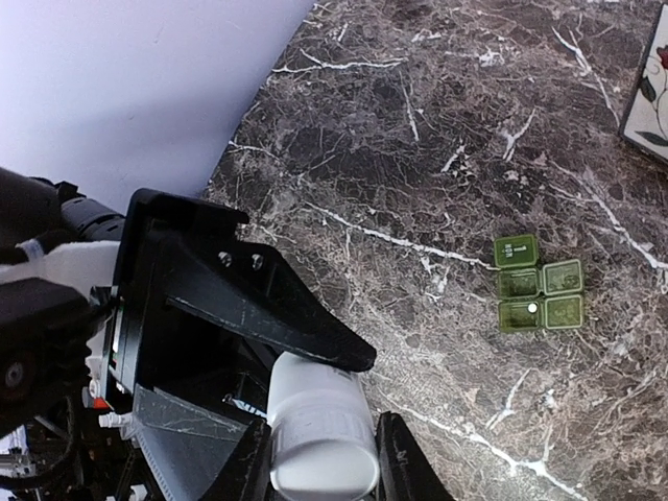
The image puts point (321,461) at a depth of 7.8 centimetres.
Point (300,289) lies at roughly 14.8 centimetres from the camera.
In this image, the depth of point (365,216) is roughly 42.8 centimetres.
From the lens, point (484,207) is about 34.0 centimetres away.
The estimated depth of point (496,252) from the camera is 30.4 centimetres.
The distance from point (133,297) to point (380,123) is 39.4 centimetres.
From where the picture was taken, point (380,123) is about 43.8 centimetres away.
